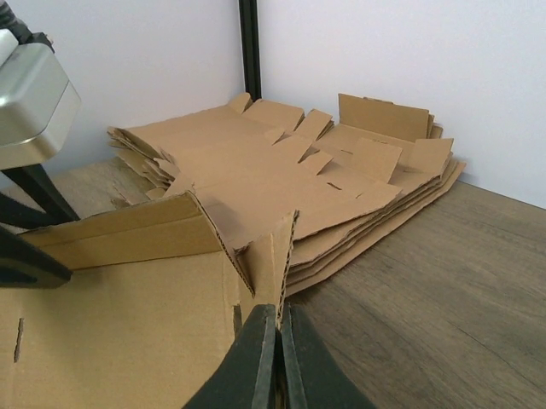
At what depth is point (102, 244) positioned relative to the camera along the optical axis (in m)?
0.188

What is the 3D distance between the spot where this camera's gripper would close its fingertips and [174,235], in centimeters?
9.6

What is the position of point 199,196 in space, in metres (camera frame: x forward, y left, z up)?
(0.457, 0.099, 0.011)

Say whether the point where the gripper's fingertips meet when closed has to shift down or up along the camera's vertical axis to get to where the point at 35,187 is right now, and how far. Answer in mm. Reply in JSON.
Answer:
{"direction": "up", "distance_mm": 44}

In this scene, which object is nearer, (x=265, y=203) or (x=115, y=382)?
(x=115, y=382)

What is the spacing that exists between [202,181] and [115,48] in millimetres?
338

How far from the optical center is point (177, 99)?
28.84 inches

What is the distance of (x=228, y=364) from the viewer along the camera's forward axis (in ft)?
0.198

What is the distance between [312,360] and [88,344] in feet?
0.636

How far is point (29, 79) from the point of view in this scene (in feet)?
0.357

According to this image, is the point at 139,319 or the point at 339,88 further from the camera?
the point at 339,88

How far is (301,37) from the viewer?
0.657 meters

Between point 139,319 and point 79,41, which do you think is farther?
point 79,41

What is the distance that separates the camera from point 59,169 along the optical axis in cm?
63.0

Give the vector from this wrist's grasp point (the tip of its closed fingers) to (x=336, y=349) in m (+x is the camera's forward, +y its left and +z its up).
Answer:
(0.169, -0.050, -0.082)

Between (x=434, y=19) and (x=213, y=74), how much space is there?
18.69 inches

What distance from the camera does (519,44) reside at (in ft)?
1.292

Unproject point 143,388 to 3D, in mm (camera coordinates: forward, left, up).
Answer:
(184, 71, -102)

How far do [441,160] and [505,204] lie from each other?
0.320ft

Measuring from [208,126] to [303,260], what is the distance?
473 millimetres

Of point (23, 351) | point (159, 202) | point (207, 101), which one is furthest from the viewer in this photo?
point (207, 101)

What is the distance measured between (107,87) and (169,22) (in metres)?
0.178

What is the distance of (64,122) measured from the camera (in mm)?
126

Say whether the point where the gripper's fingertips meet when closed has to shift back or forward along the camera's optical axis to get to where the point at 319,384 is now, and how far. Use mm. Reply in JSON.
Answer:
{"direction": "back", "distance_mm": 41}

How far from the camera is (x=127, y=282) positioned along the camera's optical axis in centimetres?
19.9

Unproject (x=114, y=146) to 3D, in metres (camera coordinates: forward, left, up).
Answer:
(0.597, 0.282, 0.104)

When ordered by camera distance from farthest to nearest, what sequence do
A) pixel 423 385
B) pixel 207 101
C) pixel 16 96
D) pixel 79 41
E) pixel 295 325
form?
1. pixel 207 101
2. pixel 79 41
3. pixel 423 385
4. pixel 16 96
5. pixel 295 325
